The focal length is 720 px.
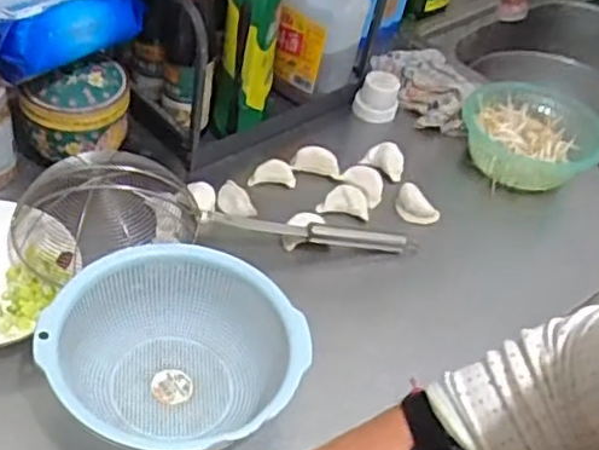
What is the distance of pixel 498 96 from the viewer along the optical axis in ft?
3.397

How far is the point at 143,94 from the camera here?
94.5 cm

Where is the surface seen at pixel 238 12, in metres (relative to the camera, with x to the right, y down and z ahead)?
(-0.075, -0.234, 0.866)

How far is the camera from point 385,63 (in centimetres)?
110.5

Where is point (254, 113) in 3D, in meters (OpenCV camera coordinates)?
(-0.063, -0.136, 0.950)

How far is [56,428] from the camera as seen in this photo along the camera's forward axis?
613mm

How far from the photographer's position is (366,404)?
71.6 cm

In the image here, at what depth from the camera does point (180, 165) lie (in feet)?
3.056

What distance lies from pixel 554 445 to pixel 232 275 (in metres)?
0.349

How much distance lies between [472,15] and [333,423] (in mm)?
852

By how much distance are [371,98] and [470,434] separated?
67.6 centimetres

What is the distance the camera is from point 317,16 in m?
0.974

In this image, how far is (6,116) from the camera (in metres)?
0.799

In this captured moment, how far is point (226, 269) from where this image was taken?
0.688 m

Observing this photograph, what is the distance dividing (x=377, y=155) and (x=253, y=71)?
0.189 meters

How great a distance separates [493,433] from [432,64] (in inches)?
30.89

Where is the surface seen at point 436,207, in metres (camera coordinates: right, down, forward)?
(0.161, -0.015, 0.919)

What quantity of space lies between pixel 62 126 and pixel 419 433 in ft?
1.821
